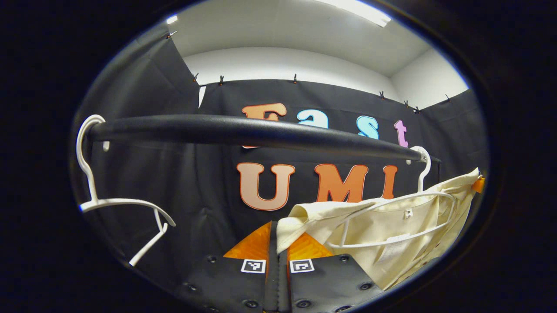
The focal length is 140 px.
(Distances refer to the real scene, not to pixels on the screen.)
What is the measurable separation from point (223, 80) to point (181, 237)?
1262 millimetres

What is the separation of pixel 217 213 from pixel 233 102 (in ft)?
2.697

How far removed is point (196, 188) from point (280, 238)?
0.778 meters

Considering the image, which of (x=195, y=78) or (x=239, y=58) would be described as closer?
(x=195, y=78)

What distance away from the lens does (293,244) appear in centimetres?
9.1

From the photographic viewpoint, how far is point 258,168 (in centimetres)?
75.9

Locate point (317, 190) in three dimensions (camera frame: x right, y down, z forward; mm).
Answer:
(219, 203, 723)

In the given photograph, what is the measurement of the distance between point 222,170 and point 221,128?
802 millimetres

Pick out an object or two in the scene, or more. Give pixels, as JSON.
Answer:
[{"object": "black horizontal metal rail", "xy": [261, 132]}, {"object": "thin white plastic hanger", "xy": [394, 217]}]

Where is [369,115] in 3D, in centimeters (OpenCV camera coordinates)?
(64.5, -33.9, 77.8)

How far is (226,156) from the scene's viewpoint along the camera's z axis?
2.606 ft

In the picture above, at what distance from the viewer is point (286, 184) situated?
2.426 feet

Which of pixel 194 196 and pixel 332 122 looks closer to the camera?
pixel 194 196

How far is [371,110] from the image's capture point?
78.0cm

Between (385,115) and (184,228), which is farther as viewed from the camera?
(385,115)

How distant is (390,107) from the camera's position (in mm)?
750

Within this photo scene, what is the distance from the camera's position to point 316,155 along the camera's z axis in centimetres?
75.2

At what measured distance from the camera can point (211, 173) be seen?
2.538 feet
